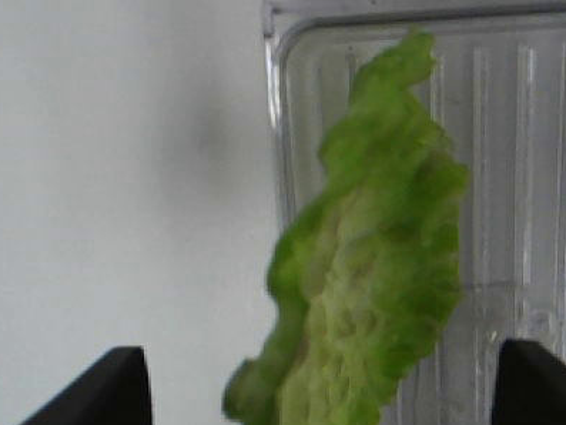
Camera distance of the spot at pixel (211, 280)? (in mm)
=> The spot at pixel (211, 280) has a depth from the camera of 194 mm.
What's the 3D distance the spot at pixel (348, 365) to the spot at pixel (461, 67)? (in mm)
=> In the real scene, the spot at pixel (348, 365) and the spot at pixel (461, 67) are separated by 80 mm, point to point.
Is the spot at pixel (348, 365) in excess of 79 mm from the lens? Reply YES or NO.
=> YES
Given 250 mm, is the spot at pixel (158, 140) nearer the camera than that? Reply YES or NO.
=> YES
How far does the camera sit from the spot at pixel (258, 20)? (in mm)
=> The spot at pixel (258, 20) lies at roughly 175 mm from the camera.
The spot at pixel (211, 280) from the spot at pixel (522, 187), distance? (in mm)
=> The actual distance between the spot at pixel (211, 280) and the spot at pixel (522, 187) is close to 87 mm.
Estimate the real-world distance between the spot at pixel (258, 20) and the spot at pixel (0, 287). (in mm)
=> The segment joining the spot at pixel (258, 20) and the spot at pixel (0, 287) has a length of 99 mm.
